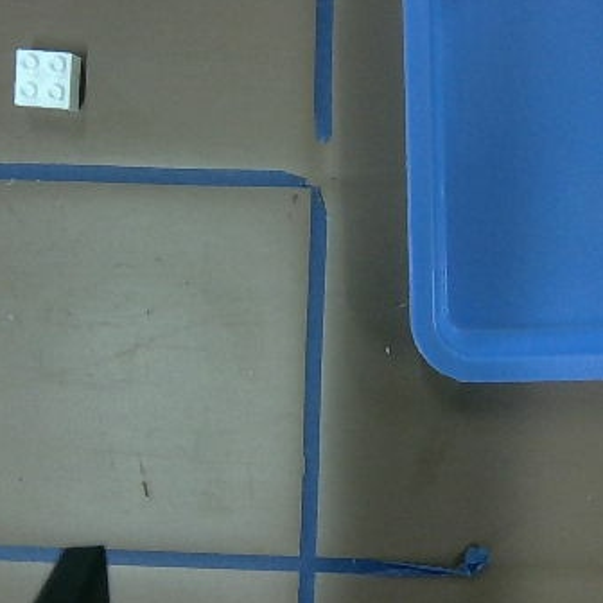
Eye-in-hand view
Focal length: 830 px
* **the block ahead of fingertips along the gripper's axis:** 33 cm
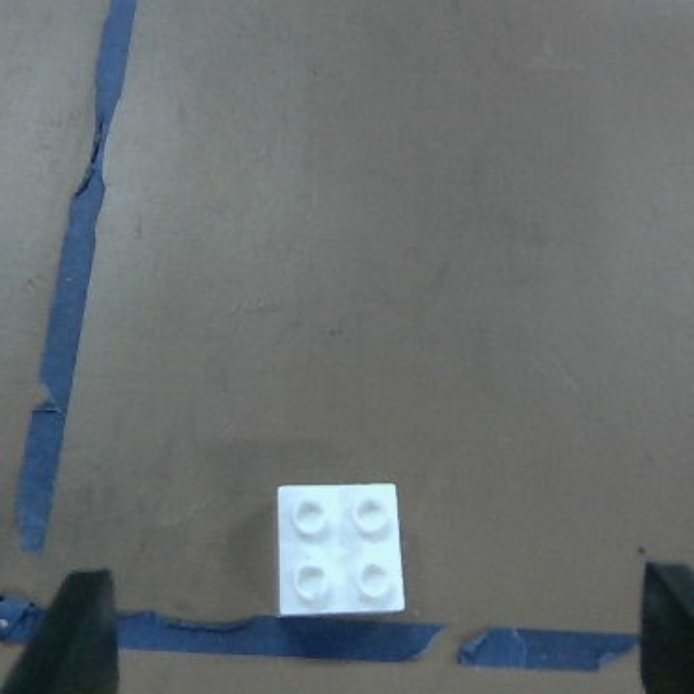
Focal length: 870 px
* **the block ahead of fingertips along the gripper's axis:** 6 cm
